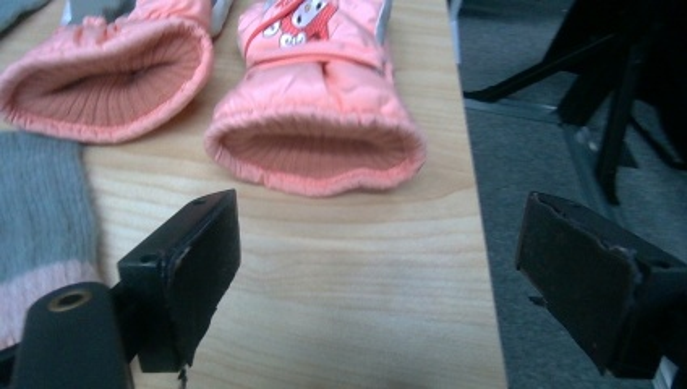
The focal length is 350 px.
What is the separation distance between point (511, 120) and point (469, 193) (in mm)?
1152

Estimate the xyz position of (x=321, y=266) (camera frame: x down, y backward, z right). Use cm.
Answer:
(3.2, -15.7, -0.9)

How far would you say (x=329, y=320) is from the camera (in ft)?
0.469

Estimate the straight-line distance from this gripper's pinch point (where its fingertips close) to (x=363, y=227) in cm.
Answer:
5.9

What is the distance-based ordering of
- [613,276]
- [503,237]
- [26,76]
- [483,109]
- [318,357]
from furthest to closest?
[483,109] > [503,237] > [26,76] > [318,357] > [613,276]

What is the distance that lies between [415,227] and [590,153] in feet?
4.030

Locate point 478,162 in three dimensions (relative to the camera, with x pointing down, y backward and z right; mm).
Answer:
(-94, -1063, 411)

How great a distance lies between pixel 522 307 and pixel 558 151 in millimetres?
582

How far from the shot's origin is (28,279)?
0.415 ft

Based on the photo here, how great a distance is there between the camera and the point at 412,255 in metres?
0.164

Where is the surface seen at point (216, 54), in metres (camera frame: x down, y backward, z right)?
(-0.099, -0.250, -0.090)

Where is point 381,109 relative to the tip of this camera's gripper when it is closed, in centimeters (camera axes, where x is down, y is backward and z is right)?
(-4.1, -3.2, 0.7)

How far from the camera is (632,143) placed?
1.162 m

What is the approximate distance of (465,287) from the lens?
6.12 inches

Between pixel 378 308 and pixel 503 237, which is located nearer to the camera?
pixel 378 308

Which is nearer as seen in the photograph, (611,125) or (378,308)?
(378,308)

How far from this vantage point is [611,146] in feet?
3.346

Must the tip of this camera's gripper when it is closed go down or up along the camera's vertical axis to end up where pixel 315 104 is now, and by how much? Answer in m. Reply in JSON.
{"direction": "up", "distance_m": 0.042}

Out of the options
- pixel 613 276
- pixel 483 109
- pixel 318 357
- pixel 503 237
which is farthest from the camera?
pixel 483 109

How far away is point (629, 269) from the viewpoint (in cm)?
6.2

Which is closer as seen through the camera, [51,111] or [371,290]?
[371,290]

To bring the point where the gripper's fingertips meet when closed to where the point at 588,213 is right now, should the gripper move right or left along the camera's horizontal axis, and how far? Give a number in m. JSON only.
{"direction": "right", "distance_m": 0.048}

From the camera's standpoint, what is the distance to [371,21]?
0.689ft

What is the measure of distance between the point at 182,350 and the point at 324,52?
14.2 cm

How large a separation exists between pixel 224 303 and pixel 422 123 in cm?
15.4

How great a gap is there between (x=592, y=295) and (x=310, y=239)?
0.378 feet

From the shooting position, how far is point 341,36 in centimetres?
18.3
